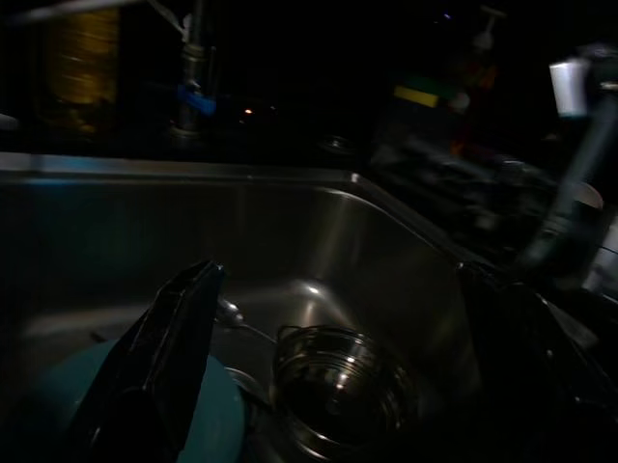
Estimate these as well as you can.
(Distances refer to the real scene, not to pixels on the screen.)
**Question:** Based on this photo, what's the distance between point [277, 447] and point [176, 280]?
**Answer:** 14.4 inches

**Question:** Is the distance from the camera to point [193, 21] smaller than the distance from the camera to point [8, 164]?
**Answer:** no

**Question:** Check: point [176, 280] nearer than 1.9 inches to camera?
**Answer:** no

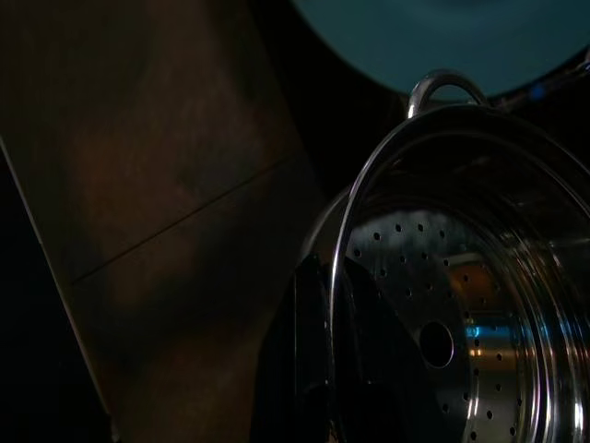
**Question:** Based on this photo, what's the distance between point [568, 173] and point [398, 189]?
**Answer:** 3.1 inches

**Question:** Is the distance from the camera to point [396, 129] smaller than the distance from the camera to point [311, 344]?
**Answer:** no

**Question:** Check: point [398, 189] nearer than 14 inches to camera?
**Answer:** yes

